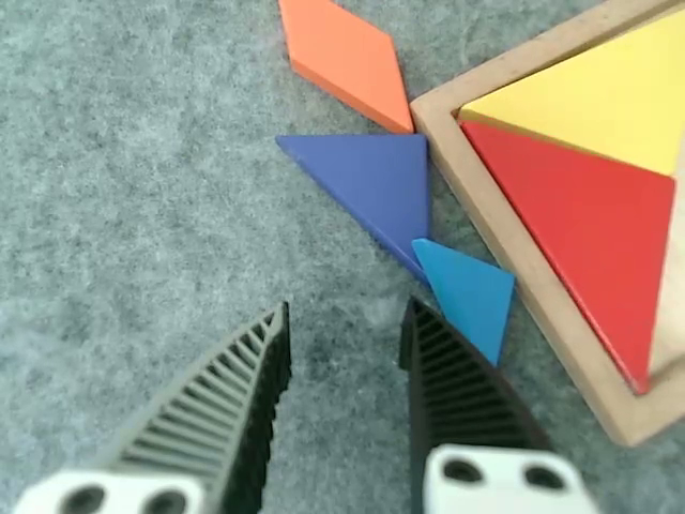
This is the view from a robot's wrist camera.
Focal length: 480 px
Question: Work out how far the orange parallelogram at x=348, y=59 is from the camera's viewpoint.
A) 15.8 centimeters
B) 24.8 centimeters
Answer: A)

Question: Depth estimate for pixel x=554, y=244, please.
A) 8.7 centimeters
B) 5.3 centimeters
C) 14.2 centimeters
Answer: C)

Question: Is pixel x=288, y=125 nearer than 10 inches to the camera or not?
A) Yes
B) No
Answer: A)

